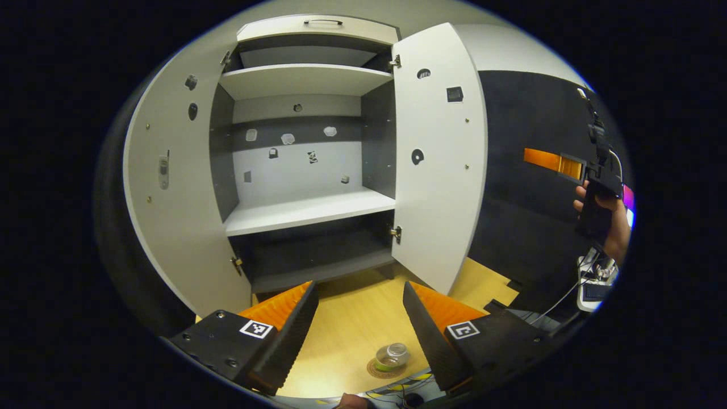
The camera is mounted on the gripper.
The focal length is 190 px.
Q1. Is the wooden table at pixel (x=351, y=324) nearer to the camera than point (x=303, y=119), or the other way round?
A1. The wooden table at pixel (x=351, y=324).

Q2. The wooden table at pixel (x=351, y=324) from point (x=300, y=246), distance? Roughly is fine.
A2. 348 mm.

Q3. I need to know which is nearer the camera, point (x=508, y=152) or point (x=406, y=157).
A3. Point (x=406, y=157).

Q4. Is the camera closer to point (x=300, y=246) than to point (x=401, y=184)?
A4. No.

